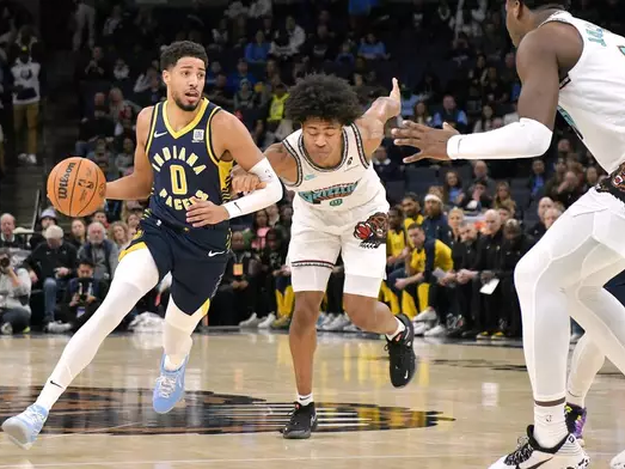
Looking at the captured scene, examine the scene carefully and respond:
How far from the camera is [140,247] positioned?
661cm

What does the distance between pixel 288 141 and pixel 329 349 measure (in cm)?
623

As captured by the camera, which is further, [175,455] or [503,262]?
[503,262]

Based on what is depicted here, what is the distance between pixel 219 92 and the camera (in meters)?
21.5

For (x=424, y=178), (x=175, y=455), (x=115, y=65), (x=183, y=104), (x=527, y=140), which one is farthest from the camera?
(x=115, y=65)

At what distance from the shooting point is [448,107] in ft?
64.1

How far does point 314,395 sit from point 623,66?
13.1 ft

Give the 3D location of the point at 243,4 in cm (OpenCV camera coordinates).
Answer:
(-132, -438, 2431)

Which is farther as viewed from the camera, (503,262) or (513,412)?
(503,262)

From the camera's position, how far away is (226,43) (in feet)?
76.6

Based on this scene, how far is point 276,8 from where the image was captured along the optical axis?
24.2m

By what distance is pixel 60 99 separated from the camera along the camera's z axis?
23.9 meters

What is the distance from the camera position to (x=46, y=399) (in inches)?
235

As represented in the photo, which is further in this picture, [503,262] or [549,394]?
[503,262]

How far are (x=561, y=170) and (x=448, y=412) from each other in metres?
8.66

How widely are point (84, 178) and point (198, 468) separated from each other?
2072 mm

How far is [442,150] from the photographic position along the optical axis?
4.84m

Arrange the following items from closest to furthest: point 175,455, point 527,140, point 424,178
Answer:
point 527,140 < point 175,455 < point 424,178

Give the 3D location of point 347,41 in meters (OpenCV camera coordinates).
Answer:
(0.60, -3.36, 22.20)

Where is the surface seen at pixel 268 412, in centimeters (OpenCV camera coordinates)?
(-26, 103, 742)

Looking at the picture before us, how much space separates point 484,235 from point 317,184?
817cm

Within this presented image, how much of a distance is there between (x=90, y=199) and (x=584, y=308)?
110 inches

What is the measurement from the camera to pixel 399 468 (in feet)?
17.5
